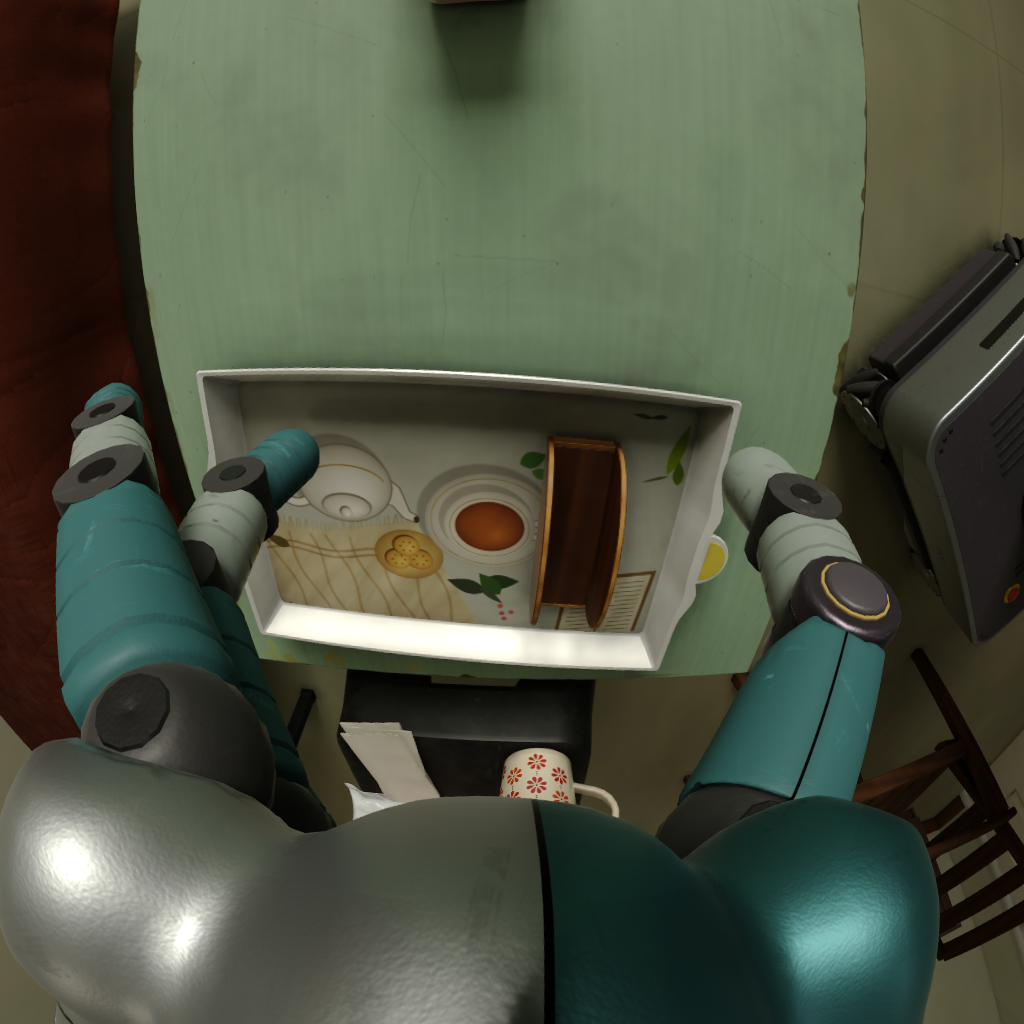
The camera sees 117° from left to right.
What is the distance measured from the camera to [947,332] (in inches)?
21.72

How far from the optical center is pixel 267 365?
0.994ft

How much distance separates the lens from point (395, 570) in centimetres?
38.5

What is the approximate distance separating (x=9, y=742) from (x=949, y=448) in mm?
2186

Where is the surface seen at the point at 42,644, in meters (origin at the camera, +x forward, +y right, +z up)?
(0.482, -0.687, -0.194)

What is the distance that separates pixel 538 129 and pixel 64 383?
603 mm

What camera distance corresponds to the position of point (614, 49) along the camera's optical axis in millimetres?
194

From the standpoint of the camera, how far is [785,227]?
9.52 inches

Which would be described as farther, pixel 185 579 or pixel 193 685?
pixel 185 579

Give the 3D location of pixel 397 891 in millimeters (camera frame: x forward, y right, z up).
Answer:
(30, -9, -29)

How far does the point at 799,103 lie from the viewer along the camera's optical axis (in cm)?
19.7

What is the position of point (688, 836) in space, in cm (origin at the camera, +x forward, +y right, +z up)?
(7.4, 3.2, -5.9)

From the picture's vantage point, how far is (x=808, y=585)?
12.0 centimetres

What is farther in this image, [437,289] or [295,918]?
[437,289]

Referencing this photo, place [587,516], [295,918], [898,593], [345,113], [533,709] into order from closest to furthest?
[295,918]
[345,113]
[587,516]
[533,709]
[898,593]

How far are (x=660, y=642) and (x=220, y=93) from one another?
1.699 ft

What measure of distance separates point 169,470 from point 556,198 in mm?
977

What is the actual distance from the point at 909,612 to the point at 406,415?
4.428 ft

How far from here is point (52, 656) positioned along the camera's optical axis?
0.495 metres

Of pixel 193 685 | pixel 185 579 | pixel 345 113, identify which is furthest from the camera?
pixel 345 113

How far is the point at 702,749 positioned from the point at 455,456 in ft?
4.445

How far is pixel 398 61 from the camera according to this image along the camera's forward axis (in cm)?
20.1

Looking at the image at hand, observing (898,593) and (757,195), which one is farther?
(898,593)
